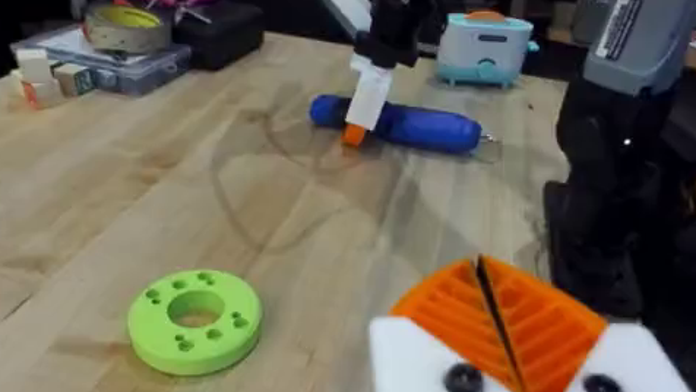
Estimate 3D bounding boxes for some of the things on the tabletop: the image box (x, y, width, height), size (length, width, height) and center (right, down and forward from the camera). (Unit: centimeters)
1. green plastic ring: [127, 269, 135, 107], [8.4, 8.3, 2.0], [-10.3, 8.8, 35.7] cm

